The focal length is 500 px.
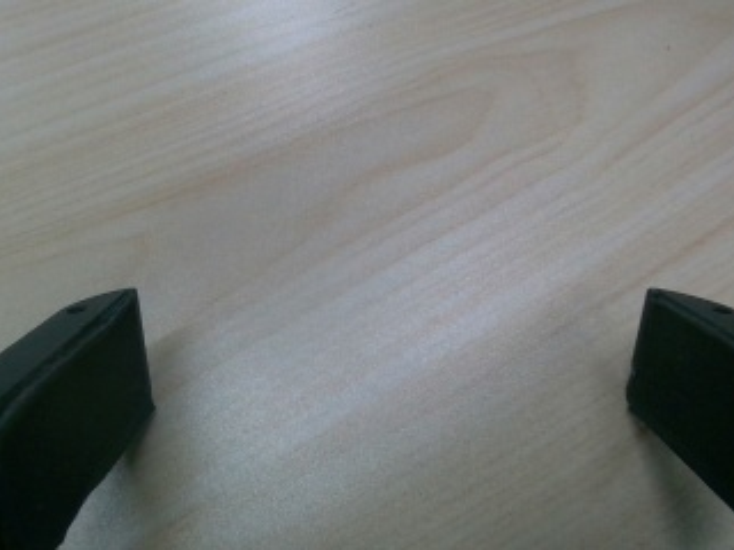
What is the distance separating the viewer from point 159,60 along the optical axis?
0.546 feet

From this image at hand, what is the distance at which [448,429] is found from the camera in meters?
0.122

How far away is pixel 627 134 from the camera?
0.539ft

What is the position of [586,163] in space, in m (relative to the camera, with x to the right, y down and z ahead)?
(0.068, -0.035, 0.158)

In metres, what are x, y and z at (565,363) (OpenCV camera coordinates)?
(0.051, 0.023, 0.131)

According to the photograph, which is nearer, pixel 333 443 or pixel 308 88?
pixel 333 443

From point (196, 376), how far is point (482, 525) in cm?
7.6

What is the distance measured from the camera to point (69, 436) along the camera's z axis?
66mm

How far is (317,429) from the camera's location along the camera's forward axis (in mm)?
119

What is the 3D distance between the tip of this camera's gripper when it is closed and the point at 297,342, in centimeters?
2.7

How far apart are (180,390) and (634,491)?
4.36 inches

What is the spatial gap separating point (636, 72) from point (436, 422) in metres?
0.142

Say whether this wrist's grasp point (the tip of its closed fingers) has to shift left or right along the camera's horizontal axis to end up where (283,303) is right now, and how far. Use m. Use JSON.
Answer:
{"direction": "left", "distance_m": 0.025}

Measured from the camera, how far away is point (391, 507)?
0.114 m

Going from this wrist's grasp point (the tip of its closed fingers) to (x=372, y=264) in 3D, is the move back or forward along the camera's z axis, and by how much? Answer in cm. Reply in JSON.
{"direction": "forward", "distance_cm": 2.5}

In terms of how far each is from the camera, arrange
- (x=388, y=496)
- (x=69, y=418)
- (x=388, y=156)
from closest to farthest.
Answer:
(x=69, y=418), (x=388, y=496), (x=388, y=156)

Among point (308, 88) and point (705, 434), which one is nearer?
point (705, 434)

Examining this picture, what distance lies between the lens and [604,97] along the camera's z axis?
6.72 inches

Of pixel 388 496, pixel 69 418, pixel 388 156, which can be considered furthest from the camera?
pixel 388 156

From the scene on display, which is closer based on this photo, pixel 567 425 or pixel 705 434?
pixel 705 434

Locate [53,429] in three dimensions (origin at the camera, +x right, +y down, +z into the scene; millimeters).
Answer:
(-41, 20, 63)

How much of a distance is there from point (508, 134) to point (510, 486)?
0.105 metres

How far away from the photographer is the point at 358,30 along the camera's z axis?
178mm

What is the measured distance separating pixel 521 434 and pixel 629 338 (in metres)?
0.041

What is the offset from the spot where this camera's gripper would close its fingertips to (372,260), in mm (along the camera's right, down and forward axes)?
(-1, -12, 26)

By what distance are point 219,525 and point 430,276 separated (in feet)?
0.265

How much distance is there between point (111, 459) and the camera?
78 mm
